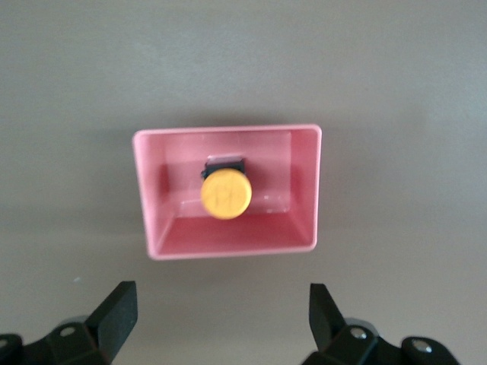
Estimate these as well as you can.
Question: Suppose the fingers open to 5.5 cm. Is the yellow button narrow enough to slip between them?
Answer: yes

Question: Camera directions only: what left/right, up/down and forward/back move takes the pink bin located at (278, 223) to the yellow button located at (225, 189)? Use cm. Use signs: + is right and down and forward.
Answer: -4.8, -3.6, -7.3

